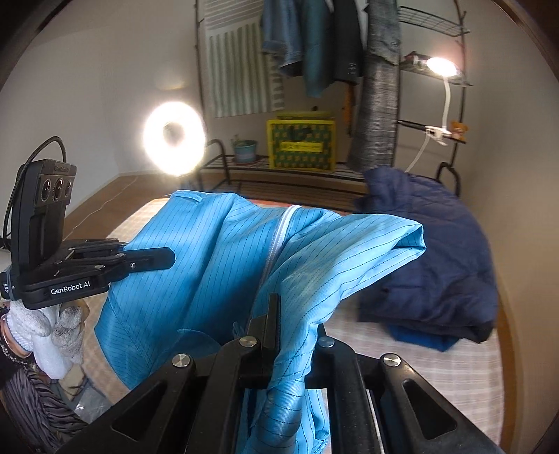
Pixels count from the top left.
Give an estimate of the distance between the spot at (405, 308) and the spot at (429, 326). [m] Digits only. 0.06
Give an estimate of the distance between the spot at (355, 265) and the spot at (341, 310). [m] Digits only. 0.27
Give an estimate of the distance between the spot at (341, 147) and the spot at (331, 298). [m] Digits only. 1.12
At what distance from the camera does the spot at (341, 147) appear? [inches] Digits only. 41
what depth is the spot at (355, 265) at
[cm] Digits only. 10
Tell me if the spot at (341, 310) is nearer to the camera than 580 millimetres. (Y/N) Y.
